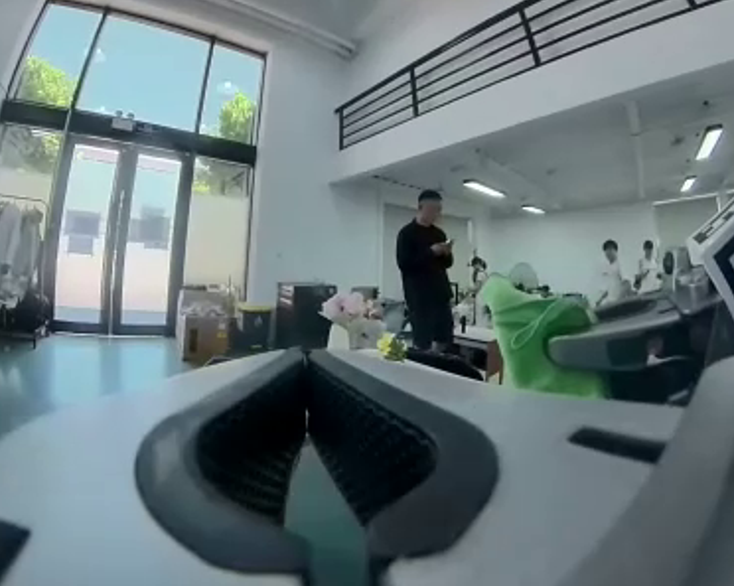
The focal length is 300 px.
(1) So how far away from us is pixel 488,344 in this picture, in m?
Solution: Approximately 2.940 m.
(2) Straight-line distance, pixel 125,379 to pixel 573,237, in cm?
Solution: About 764.7 cm.
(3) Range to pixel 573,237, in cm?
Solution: About 593.6 cm.
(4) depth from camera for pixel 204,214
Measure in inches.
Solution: Pixel 204,214 sits about 131.6 in away.
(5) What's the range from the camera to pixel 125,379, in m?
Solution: Maybe 2.046 m.
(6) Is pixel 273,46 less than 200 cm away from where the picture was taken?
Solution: no
